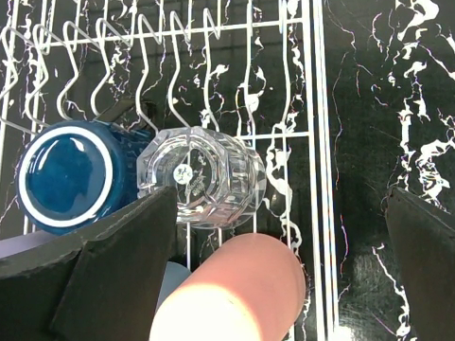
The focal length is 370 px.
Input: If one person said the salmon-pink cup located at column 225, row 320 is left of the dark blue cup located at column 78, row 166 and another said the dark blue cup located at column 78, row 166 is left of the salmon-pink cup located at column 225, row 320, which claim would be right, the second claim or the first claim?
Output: the second claim
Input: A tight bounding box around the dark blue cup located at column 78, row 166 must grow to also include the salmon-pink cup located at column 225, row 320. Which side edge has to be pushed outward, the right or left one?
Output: right
